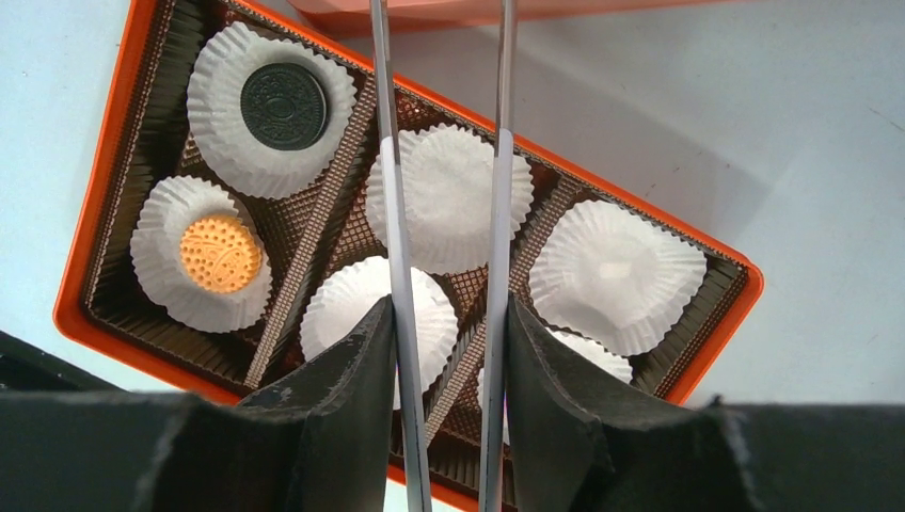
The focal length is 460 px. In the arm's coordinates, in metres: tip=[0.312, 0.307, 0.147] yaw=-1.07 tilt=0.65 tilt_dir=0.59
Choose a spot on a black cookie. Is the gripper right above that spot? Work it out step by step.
Black cookie: pixel (284, 100)
Where the gripper would land: (466, 233)
Offset right in the picture ≈ -0.097 m
Offset up in the picture ≈ 0.074 m
Picture right, in the arm's axes = (cos(yaw), sin(yaw)) = (cos(-1.07), sin(-1.07)) = (0.480, -0.877)
Picture up, in the arm's axes = (-sin(yaw), cos(yaw)) = (0.877, 0.480)
Move = offset right * picture right + offset up * picture up = -0.097 * (0.480, -0.877) + 0.074 * (0.877, 0.480) = (0.018, 0.121) m
New position = tip + move = (0.312, 0.307) + (0.018, 0.121) = (0.330, 0.428) m
Distance to move = sqrt(0.018^2 + 0.121^2) = 0.122 m
Lined up (within 0.02 m)? 0.122 >= 0.02, so no
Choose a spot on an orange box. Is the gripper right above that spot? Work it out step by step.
Orange box: pixel (77, 325)
Where the gripper would land: (466, 233)
Offset right in the picture ≈ -0.208 m
Offset up in the picture ≈ -0.046 m
Picture right, in the arm's axes = (cos(yaw), sin(yaw)) = (cos(-1.07), sin(-1.07)) = (0.480, -0.877)
Picture up, in the arm's axes = (-sin(yaw), cos(yaw)) = (0.877, 0.480)
Move = offset right * picture right + offset up * picture up = -0.208 * (0.480, -0.877) + (-0.046) * (0.877, 0.480) = (-0.140, 0.160) m
New position = tip + move = (0.312, 0.307) + (-0.140, 0.160) = (0.172, 0.467) m
Distance to move = sqrt((-0.140)^2 + 0.160^2) = 0.213 m
Lined up (within 0.02 m)? 0.213 >= 0.02, so no
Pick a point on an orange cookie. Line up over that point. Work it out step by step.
Orange cookie: pixel (218, 248)
Where the gripper would land: (466, 233)
Offset right in the picture ≈ -0.145 m
Offset up in the picture ≈ -0.008 m
Picture right, in the arm's axes = (cos(yaw), sin(yaw)) = (cos(-1.07), sin(-1.07)) = (0.480, -0.877)
Picture up, in the arm's axes = (-sin(yaw), cos(yaw)) = (0.877, 0.480)
Move = offset right * picture right + offset up * picture up = -0.145 * (0.480, -0.877) + (-0.008) * (0.877, 0.480) = (-0.077, 0.123) m
New position = tip + move = (0.312, 0.307) + (-0.077, 0.123) = (0.235, 0.430) m
Distance to move = sqrt((-0.077)^2 + 0.123^2) = 0.145 m
Lined up to begin with (within 0.02 m)? 0.145 >= 0.02, so no
